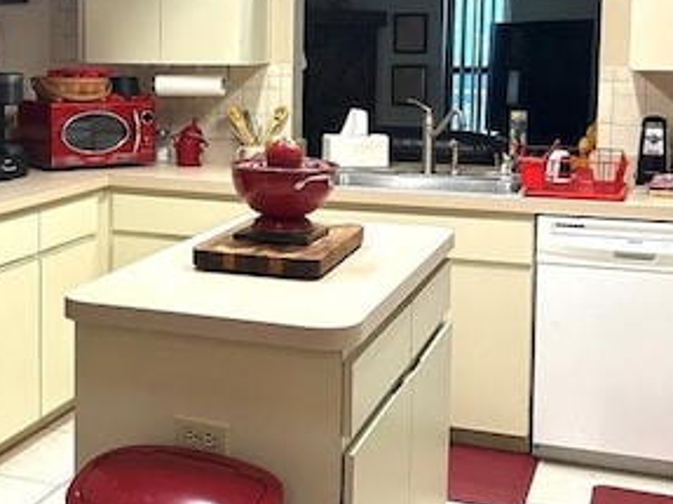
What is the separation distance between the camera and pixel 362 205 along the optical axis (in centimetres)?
393

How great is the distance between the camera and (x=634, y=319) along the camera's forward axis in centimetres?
379

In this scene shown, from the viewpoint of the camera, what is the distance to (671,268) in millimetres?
3729

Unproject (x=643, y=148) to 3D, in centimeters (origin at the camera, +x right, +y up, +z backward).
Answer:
(113, 39, -419)

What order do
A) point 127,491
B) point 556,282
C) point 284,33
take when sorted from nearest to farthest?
point 127,491 → point 556,282 → point 284,33

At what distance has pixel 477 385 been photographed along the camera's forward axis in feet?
13.2

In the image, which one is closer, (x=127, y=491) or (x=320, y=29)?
(x=127, y=491)

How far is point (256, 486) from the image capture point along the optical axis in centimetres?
198

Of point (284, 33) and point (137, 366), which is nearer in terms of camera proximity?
point (137, 366)

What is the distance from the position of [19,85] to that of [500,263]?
6.42 ft

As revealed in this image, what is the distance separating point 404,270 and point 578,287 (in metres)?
1.49

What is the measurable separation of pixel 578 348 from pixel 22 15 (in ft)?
9.17

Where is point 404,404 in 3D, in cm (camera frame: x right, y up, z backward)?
(14, -33, -249)

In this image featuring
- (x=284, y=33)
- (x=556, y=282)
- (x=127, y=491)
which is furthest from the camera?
(x=284, y=33)

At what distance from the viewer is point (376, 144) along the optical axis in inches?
174

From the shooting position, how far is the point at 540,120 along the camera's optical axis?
14.6 ft

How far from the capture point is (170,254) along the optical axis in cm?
258

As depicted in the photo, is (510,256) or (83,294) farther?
(510,256)

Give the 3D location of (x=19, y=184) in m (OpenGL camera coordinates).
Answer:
(-1.16, 0.24, -3.84)

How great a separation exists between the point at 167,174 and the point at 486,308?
52.4 inches

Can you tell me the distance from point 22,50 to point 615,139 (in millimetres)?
2603

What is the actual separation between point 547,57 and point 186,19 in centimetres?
147

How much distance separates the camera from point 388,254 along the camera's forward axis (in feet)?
8.72
